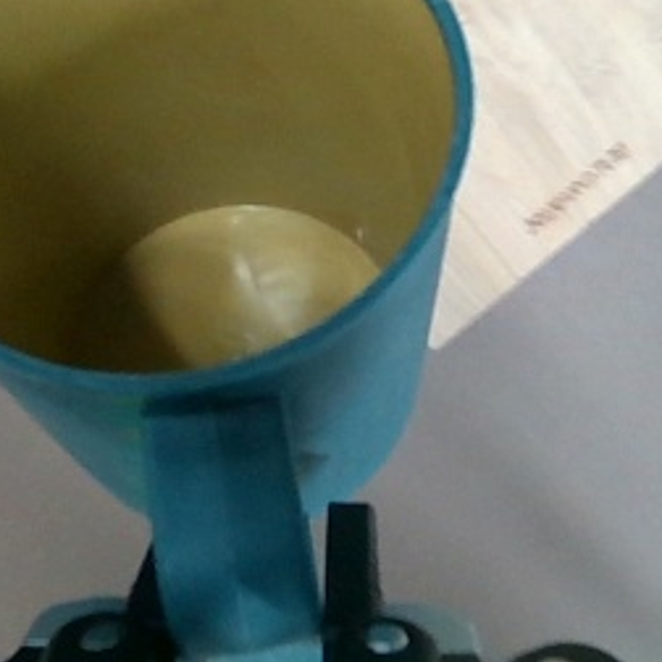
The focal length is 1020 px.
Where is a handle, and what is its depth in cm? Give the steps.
Location: (232, 531)
Edge pixels: (156, 552), (307, 532)
Span in pixels = √((307 − 156)² + (552 − 532)²) = 152 px
Physical span ≈ 1.8 cm
Distance from the camera = focal length × physical span / span in pixels = 1020 × 1.8 / 152 = 12.1 cm
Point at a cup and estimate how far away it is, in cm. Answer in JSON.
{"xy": [161, 124], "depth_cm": 19.8}
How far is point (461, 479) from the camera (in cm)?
63.3
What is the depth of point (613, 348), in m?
0.623
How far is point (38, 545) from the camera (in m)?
0.587
